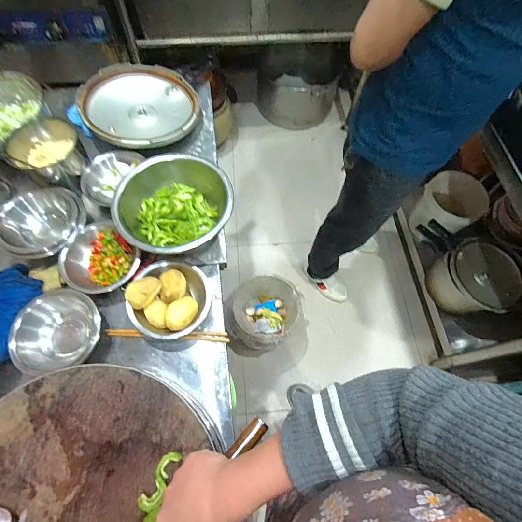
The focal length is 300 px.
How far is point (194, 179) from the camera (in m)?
0.606
